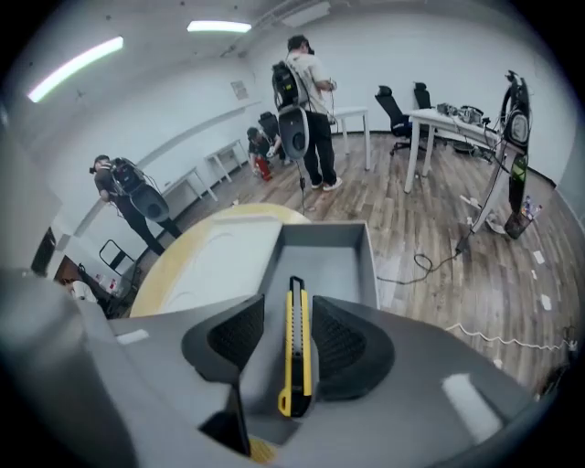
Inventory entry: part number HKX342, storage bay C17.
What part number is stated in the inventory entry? HKX342
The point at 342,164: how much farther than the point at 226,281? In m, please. about 1.7 meters
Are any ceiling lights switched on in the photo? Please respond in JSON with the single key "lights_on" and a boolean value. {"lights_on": true}
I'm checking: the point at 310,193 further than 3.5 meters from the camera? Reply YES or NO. NO
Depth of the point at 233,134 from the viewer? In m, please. about 2.9 meters
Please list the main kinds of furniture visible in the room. Tables and office chairs
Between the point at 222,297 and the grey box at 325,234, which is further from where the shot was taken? the grey box at 325,234
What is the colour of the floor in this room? Greyish brown
